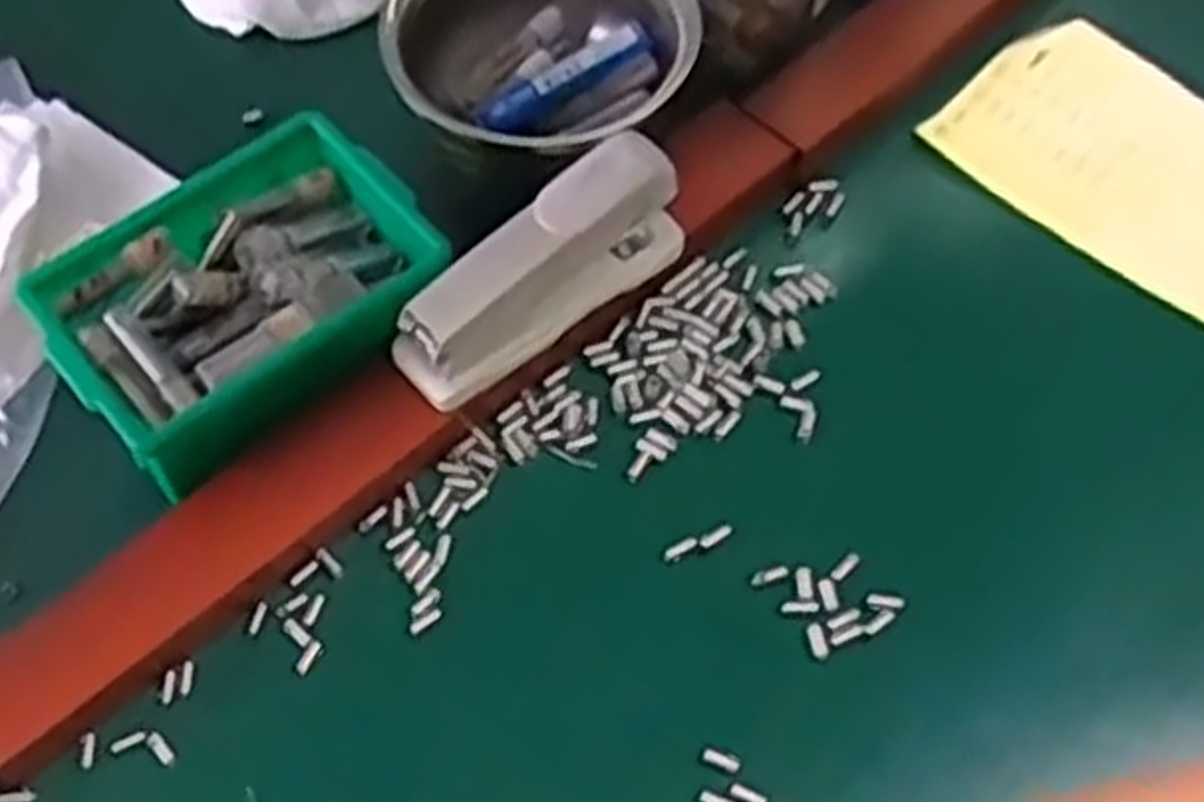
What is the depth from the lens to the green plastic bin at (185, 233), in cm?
53.1
